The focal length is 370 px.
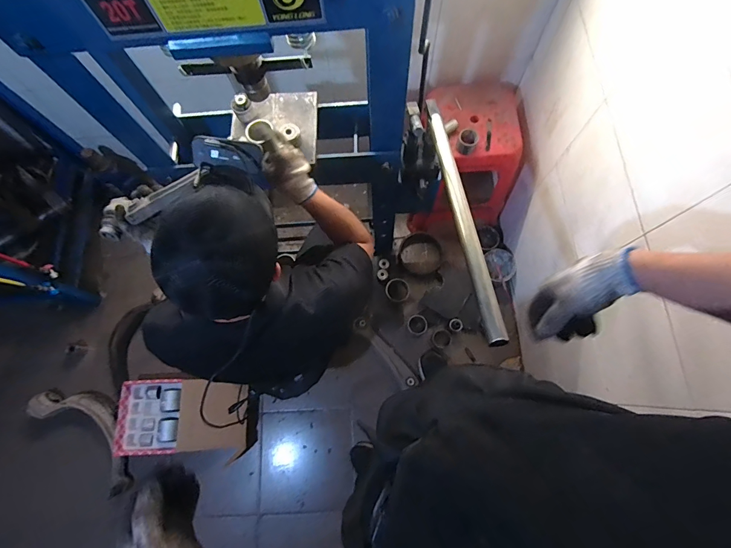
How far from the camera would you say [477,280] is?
2.053 ft

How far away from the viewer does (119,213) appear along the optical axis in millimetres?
798

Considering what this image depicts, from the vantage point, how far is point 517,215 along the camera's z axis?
4.029 ft

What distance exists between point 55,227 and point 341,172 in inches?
40.82

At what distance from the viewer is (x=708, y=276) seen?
0.385 meters

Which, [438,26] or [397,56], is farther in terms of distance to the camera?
[438,26]

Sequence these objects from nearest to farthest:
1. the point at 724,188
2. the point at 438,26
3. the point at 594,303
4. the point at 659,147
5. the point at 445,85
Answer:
1. the point at 594,303
2. the point at 724,188
3. the point at 659,147
4. the point at 438,26
5. the point at 445,85

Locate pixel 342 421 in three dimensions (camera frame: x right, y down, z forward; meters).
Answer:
(-0.081, 0.515, 1.303)

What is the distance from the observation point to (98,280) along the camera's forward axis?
4.654 ft

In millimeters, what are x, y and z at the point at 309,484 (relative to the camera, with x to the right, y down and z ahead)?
(-186, 704, 1246)

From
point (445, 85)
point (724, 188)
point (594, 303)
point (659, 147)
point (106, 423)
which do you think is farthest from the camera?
point (106, 423)

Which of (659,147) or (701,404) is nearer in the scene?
(701,404)

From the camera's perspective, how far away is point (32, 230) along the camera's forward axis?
1220mm

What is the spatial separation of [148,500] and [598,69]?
108.5cm

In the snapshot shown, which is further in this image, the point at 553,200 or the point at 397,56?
the point at 553,200

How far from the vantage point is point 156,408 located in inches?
49.78

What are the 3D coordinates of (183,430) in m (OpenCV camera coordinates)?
(-0.588, 0.504, 1.206)

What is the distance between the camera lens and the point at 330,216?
83.1 centimetres

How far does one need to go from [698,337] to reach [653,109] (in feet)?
1.321

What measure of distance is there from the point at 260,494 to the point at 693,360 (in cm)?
120.7

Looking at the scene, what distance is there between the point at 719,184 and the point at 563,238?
16.84 inches

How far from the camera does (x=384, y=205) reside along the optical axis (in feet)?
3.584

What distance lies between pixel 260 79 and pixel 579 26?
29.33 inches
